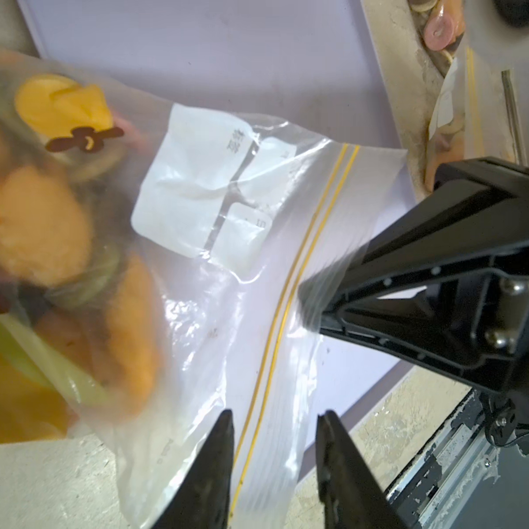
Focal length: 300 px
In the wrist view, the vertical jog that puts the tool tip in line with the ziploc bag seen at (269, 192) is 6.2 cm up.
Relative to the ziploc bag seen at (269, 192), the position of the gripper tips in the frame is lower.
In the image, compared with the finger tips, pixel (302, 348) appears higher.
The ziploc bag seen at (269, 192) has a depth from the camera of 10.2 cm.
